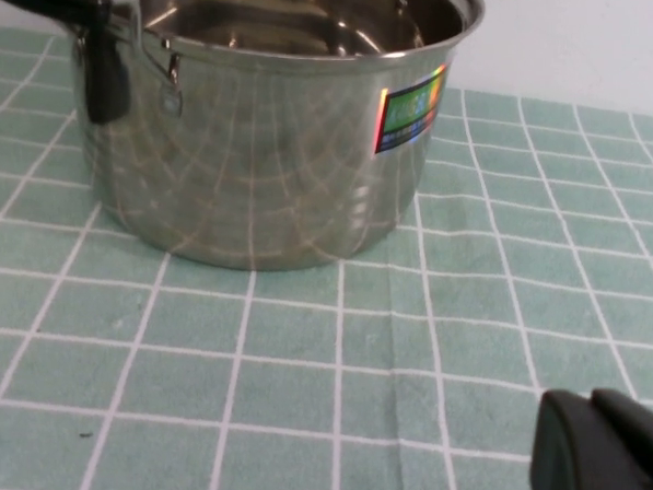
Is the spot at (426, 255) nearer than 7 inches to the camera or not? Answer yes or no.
no

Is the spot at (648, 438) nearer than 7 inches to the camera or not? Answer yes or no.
yes

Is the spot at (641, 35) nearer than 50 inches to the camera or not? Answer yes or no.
yes

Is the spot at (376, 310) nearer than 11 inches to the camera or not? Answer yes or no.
no

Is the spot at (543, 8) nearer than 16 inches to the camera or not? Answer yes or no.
no

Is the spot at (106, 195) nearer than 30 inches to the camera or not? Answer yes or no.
yes

